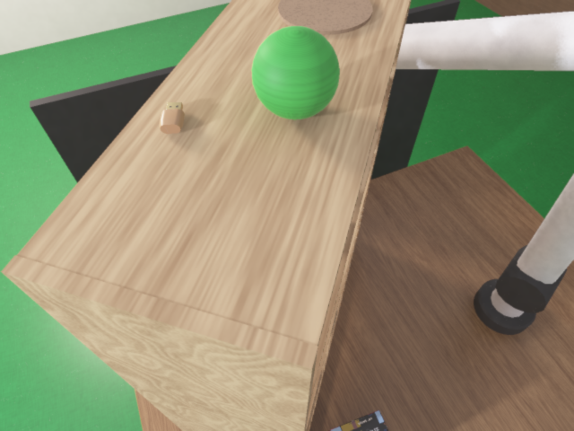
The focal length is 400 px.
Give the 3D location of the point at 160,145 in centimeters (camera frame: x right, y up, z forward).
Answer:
(-9.7, 5.4, 30.8)

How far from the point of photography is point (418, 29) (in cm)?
56.0

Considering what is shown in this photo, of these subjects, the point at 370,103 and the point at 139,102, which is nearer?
the point at 370,103

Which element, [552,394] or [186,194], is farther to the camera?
[552,394]

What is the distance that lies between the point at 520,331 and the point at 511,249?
0.201 m

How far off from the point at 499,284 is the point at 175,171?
0.626 meters

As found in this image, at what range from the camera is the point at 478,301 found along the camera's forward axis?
2.564 ft

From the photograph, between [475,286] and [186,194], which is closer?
[186,194]

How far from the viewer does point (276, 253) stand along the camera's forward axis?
0.247 m

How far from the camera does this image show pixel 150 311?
0.737ft

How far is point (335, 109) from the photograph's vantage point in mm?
332

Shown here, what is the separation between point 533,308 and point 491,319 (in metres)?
0.092

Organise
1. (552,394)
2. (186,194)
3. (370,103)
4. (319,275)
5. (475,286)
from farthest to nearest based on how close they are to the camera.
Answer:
(475,286) > (552,394) > (370,103) > (186,194) > (319,275)

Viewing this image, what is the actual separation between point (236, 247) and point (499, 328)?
0.691 metres

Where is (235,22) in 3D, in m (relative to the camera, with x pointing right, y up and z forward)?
(-0.054, 0.202, 0.422)

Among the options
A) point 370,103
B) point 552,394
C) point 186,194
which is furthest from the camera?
point 552,394

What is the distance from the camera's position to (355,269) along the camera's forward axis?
0.860 metres

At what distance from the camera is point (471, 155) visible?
1067 millimetres

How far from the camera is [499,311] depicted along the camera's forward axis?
0.760 m

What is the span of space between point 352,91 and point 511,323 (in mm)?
620

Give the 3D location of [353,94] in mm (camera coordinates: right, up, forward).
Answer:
(57, 103, 345)

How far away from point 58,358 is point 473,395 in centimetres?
130.5

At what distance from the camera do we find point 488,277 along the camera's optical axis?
0.845 meters
